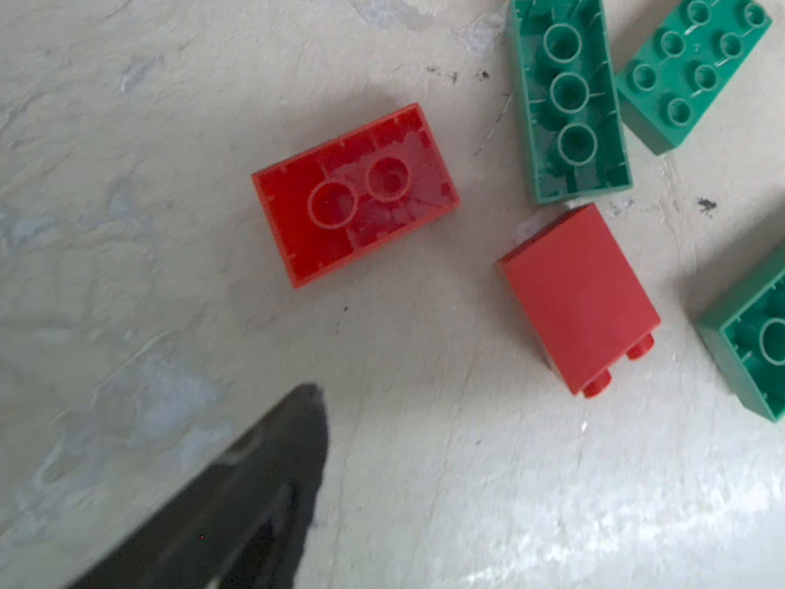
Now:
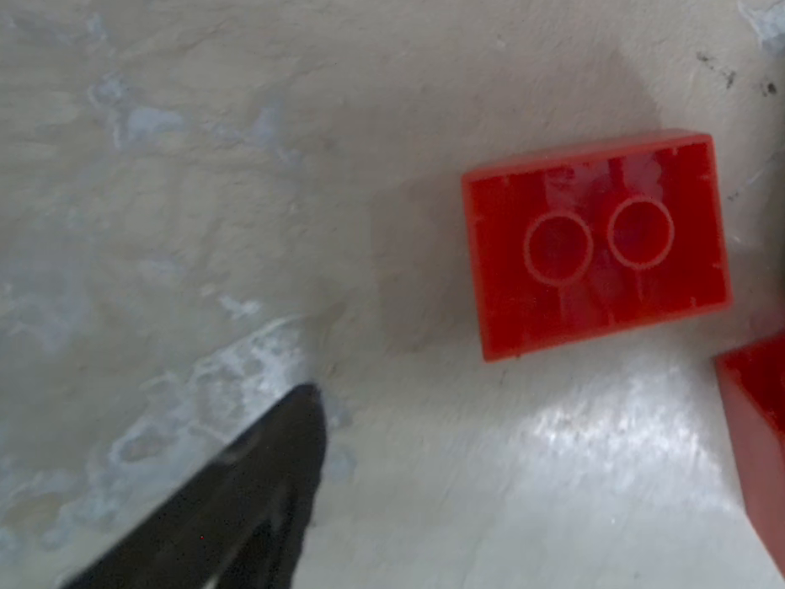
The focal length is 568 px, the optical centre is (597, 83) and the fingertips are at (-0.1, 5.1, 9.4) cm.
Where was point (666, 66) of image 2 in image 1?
[406, 82]
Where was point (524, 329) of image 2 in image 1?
[318, 260]
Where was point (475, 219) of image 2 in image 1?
[268, 199]
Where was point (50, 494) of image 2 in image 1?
out of view
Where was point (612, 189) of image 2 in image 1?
[362, 157]
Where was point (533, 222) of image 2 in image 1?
[311, 191]
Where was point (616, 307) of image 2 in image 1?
[383, 229]
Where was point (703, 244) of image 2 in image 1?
[432, 171]
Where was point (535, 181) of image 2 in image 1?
[306, 166]
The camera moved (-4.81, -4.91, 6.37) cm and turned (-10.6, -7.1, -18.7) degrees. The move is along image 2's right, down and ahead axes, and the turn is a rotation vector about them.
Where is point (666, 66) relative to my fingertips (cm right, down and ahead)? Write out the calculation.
Match in image 1: (406, 82)
Lens distortion: small
Corrected for the turn = (406, 82) rotated by (10.6, 7.1, 18.7) degrees = (504, -71)
Disparity in x = 504 − 666 = -162 px
Pixels from centre = 504 − 597 = -93 px
Depth = (focal length × move right − pixels from centre × move ahead) ÷ disparity = (568 × (-4.81) − (-93) × 6.37) ÷ (-162) = (-2732.08 − (-592.41)) ÷ (-162) = -2139.67 ÷ (-162) = 13.2 cm
Right of the camera = (x − centre x) × depth ÷ focal length = (666 − 597) × 13.2 ÷ 568 = 1.6 cm
Down from the camera = (y − centre y) × depth ÷ focal length = (66 − 83) × 13.2 ÷ 568 = -0.4 cm
Offset = (right, down, depth) − fingertips = (1.6, -0.4, 13.2) − (-0.1, 5.1, 9.4) = (1.7, -5.5, 3.8) cm
Between the fingers? no
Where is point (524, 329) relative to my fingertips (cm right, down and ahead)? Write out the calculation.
Match in image 1: (318, 260)
Lens distortion: small
Corrected for the turn = (318, 260) rotated by (10.6, 7.1, 18.7) degrees = (384, 66)
Disparity in y = 66 − 329 = -263 px
Pixels from centre = 66 − 83 = -17 px
Depth = (focal length × move down − pixels from centre × move ahead) ÷ disparity = (568 × (-4.91) − (-17) × 6.37) ÷ (-263) = (-2788.88 − (-108.29)) ÷ (-263) = -2680.59 ÷ (-263) = 10.2 cm
Right of the camera ≈ -1.3 cm
Down from the camera ≈ 4.1 cm
Offset = (right, down, depth) − fingertips = (-1.3, 4.1, 10.2) − (-0.1, 5.1, 9.4) = (-1.2, -1.0, 0.8) cm
Between the fingers? maybe
